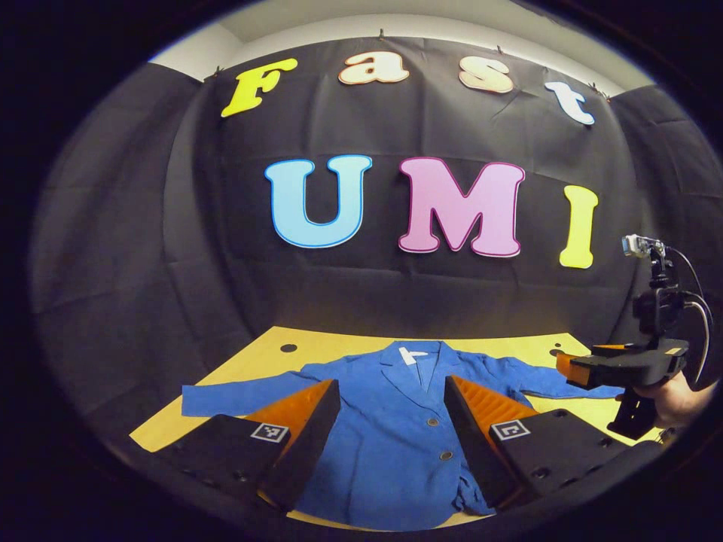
Query: Does the spot at pixel [273, 324] sit beyond the 460 mm mark from the camera? Write 1 for yes and 0 for no.
Result: 1
Query: depth from camera for the spot at pixel [352, 367]
In mm, please. Leave out the unit.
Result: 596
Query: Using depth, how far is the spot at pixel [273, 324] from the spot at pixel [447, 416] in mm? Leave out the unit.
Result: 732
Query: From the viewpoint of this shot, is the spot at pixel [447, 416] under 660 mm away? Write 1 for yes and 0 for no.
Result: 1
Query: Nearer to camera: the spot at pixel [471, 102], or the spot at pixel [203, 225]?
Result: spot at pixel [471, 102]
Query: What's the z-distance of the spot at pixel [343, 228] from the camera in mm? Leave out the unit.
Result: 693
Query: What is the distance between the camera and the spot at pixel [315, 156] in mm? Leave out the unit.
Result: 646
